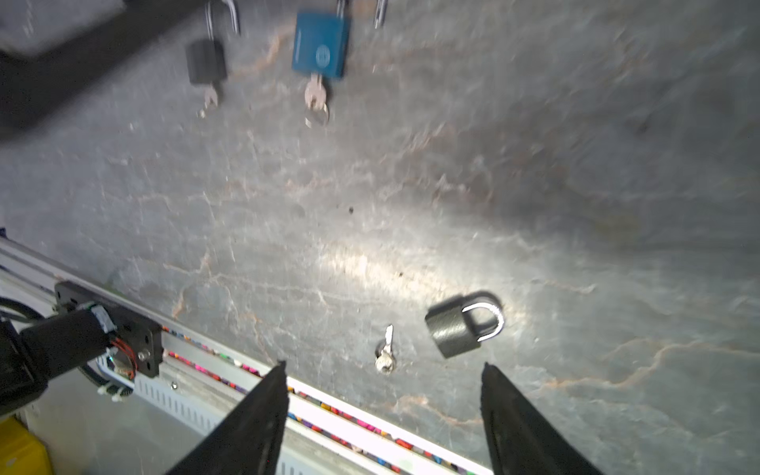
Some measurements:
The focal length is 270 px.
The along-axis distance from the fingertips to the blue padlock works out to 15.2 cm.
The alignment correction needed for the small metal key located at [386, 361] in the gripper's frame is 0.4 cm right and 10.4 cm down.
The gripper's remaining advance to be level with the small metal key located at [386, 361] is 8.9 cm.
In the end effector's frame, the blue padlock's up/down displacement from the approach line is 11.0 cm up.
